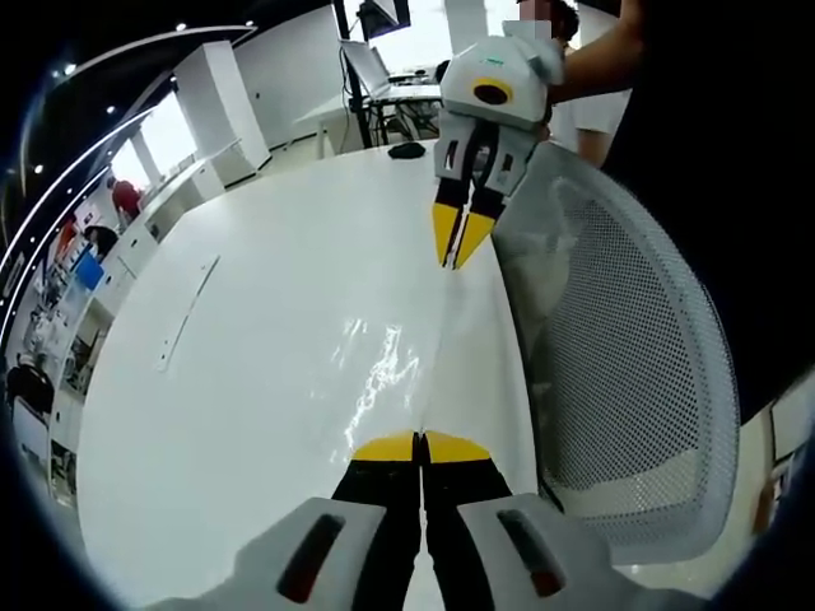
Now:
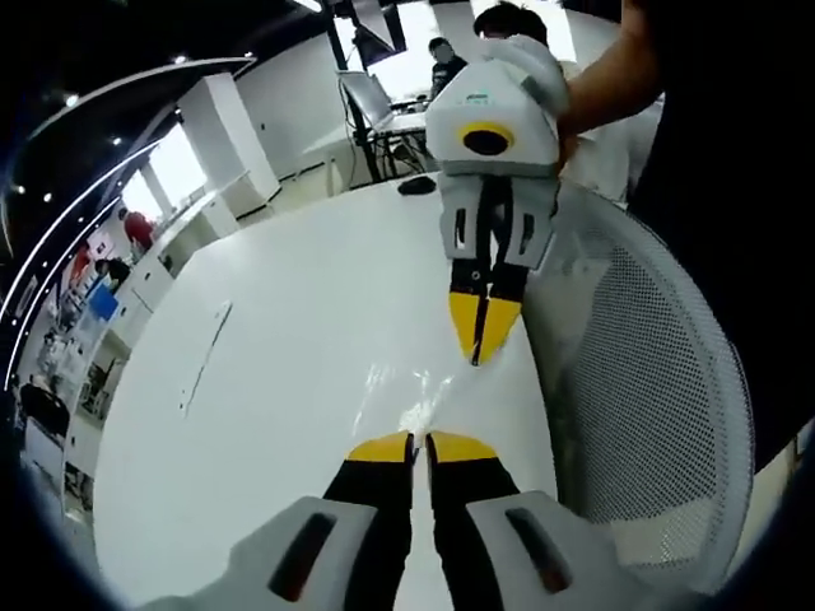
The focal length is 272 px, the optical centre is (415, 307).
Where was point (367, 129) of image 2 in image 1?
[363, 96]
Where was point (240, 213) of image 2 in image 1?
[228, 181]
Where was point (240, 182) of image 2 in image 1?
[230, 150]
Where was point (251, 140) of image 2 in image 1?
[245, 109]
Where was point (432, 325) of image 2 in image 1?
[412, 277]
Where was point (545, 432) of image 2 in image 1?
[520, 384]
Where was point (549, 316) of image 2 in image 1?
[528, 275]
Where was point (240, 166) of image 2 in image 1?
[231, 134]
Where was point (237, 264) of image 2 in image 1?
[225, 223]
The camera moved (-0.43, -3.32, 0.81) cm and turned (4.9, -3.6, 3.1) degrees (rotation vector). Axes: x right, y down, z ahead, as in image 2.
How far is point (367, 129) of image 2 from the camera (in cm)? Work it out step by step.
In image 1: (363, 96)
Lens distortion: too large to triangulate
Estimated depth ≈ 77.2 cm
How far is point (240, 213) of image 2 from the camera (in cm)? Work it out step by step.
In image 1: (228, 181)
Lens distortion: too large to triangulate
Estimated depth ≈ 281.0 cm
